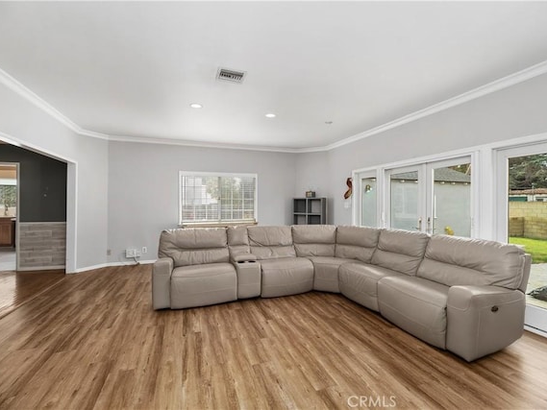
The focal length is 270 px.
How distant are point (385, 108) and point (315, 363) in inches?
135

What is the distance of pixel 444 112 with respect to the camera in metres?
3.65

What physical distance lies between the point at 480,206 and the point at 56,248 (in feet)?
23.6

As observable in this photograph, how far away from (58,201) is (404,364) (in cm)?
653

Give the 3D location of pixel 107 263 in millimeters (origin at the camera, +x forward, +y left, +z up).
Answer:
(5558, 3384, -1196)

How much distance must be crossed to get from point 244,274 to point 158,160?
11.9 ft

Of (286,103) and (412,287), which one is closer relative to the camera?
(412,287)

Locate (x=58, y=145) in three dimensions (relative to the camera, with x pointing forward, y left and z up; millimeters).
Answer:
(4300, 3378, 935)

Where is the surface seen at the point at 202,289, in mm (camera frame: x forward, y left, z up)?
(3393, 889, -1061)

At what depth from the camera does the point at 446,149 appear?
3621 millimetres

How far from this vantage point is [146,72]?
2.83m

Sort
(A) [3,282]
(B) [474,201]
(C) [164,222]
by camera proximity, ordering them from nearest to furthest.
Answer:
1. (B) [474,201]
2. (A) [3,282]
3. (C) [164,222]

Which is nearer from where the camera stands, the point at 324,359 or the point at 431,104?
the point at 324,359

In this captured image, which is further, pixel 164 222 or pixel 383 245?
pixel 164 222

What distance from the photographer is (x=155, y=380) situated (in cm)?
201

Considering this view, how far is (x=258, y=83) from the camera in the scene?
305cm

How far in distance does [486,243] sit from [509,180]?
90 centimetres

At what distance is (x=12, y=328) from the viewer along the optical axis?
2.84 m

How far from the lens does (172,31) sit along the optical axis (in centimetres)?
215

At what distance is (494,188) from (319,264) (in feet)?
7.74

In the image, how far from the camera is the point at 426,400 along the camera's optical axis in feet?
5.83

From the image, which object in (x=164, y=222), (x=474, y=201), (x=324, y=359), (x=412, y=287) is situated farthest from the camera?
(x=164, y=222)

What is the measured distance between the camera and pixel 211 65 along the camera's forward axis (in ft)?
8.81
